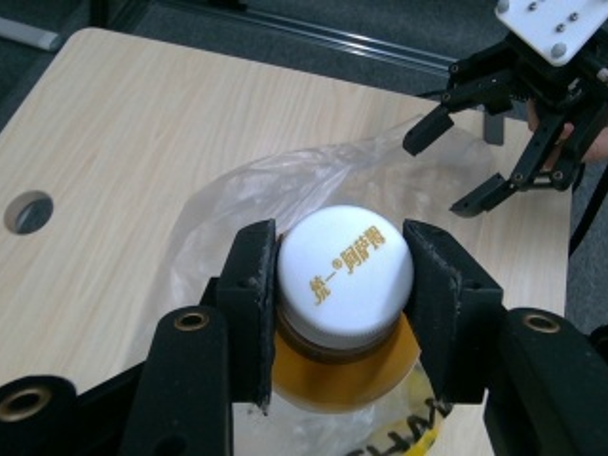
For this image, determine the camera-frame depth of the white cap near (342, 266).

9.0 cm

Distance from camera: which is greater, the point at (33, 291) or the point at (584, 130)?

the point at (33, 291)

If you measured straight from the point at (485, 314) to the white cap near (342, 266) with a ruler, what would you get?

3.0 cm

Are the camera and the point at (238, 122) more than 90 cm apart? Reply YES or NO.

NO

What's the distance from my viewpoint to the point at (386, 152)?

40.5 cm

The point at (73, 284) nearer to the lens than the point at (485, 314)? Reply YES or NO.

NO

